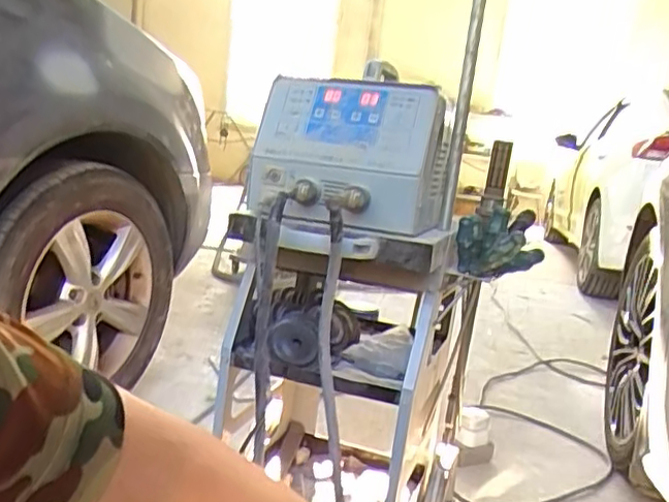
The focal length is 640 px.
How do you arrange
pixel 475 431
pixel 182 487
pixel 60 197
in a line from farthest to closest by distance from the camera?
pixel 475 431, pixel 60 197, pixel 182 487

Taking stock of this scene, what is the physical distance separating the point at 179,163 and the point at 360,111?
0.929m

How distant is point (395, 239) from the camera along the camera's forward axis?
33.75 inches

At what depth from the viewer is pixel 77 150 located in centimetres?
148.6

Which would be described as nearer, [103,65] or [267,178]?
[267,178]

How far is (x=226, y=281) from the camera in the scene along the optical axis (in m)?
2.823

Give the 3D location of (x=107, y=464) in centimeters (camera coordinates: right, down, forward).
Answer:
(-8.2, 7.7, 23.2)

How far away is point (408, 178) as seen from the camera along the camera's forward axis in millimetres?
862

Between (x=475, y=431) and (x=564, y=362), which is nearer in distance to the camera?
(x=475, y=431)

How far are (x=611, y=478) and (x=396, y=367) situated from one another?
910 mm

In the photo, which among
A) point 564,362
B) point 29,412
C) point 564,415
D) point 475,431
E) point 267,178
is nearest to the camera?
point 29,412

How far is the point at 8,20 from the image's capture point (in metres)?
1.307

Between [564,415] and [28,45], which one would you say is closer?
[28,45]

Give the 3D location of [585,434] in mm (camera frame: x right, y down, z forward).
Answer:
(703, 513, 1792)

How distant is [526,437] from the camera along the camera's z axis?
1.752m

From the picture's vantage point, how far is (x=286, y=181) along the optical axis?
3.041ft

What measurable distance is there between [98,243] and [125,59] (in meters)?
0.474

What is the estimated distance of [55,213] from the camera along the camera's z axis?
4.601 feet

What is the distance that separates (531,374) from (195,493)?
2.112 metres

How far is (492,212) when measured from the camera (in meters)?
0.987

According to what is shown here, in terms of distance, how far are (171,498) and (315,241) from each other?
2.053ft

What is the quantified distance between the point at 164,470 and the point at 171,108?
5.371ft

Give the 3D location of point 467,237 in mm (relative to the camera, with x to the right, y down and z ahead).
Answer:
(194, -20, 937)
